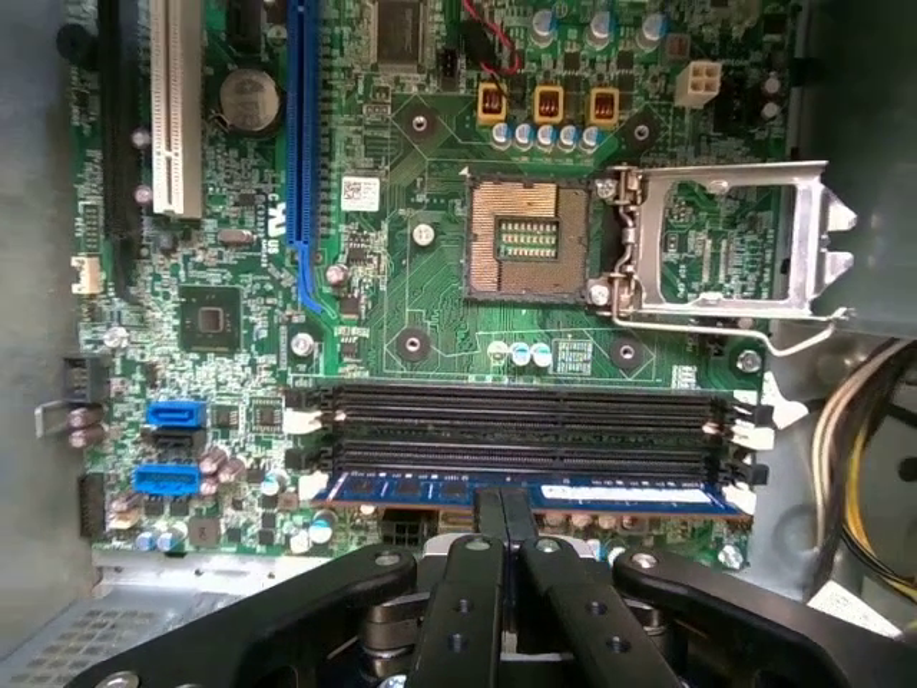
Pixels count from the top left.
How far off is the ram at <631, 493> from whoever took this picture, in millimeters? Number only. 185
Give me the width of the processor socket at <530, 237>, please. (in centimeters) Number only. 4.0
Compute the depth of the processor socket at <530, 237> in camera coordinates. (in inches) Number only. 7.6
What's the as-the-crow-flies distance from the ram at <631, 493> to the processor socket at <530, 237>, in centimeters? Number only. 9.2
